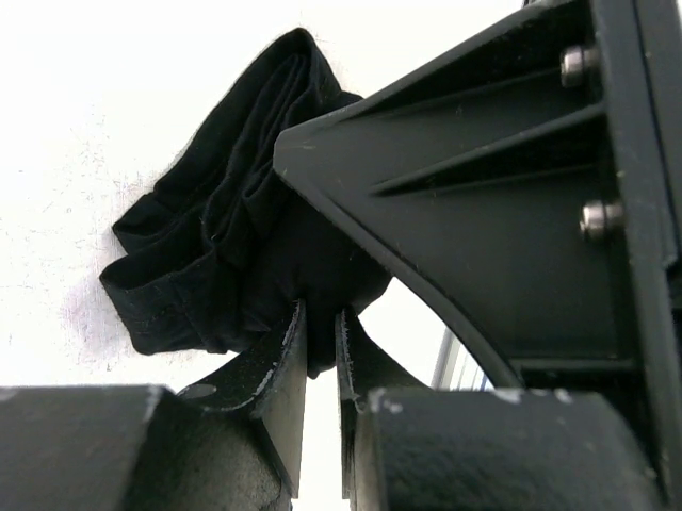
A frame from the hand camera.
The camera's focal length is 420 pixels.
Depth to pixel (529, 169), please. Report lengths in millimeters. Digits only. 76
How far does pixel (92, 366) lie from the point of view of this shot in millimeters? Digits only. 133
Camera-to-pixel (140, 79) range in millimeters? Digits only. 117
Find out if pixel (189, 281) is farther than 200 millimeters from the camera No
